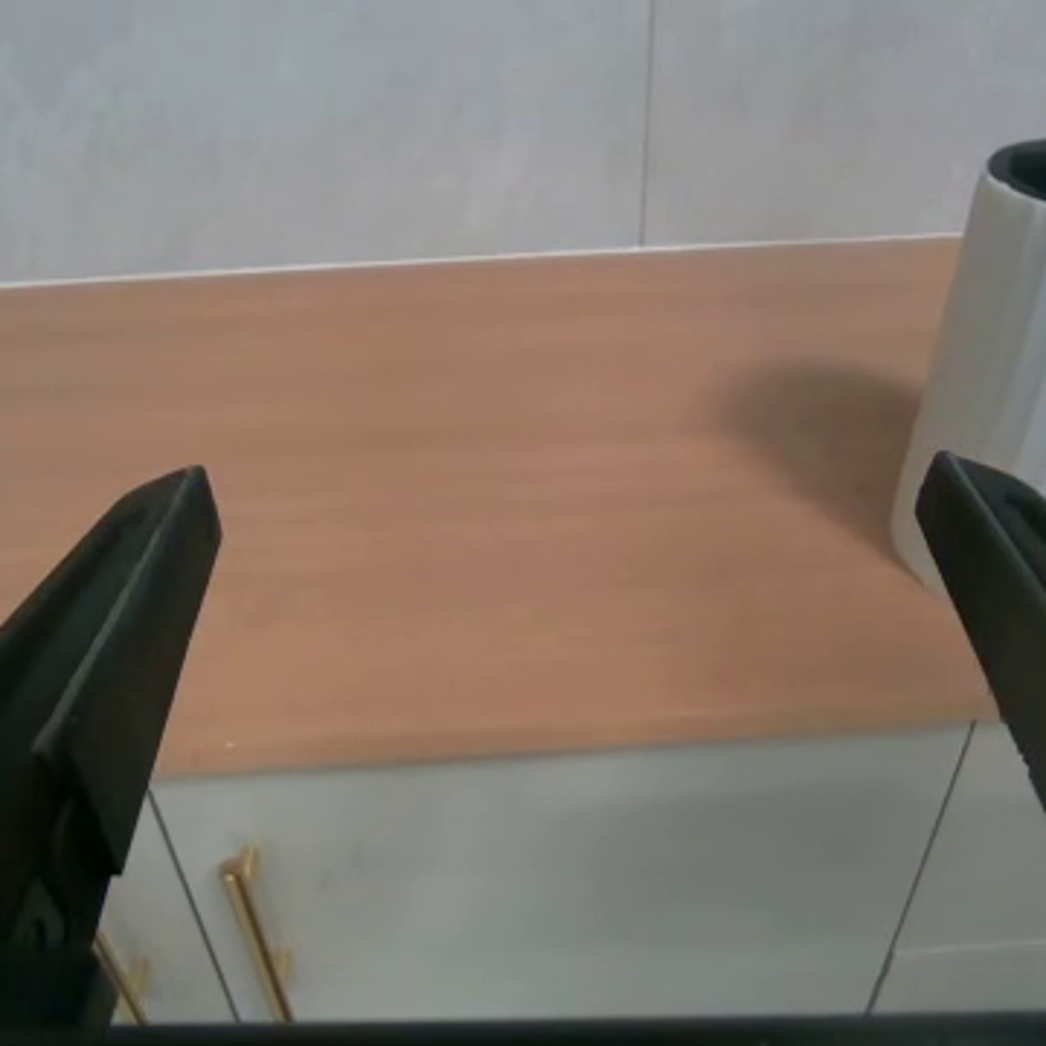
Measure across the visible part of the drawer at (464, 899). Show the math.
True size ≈ 37.8 cm
Edges: (203, 916), (916, 870)
Apparent size = √((916 − 203)² + (916 − 870)²) = 714 px
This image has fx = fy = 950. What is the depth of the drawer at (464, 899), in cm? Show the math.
Distance = focal length × true size / apparent size = 950 × 37.8 / 714 = 50.3 cm
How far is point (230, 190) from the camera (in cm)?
81.1
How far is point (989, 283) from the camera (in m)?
0.388
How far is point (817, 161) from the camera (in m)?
0.843
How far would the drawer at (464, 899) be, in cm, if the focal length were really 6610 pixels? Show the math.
Distance = focal length × true size / apparent size = 6610 × 37.8 / 714 = 349.9 cm
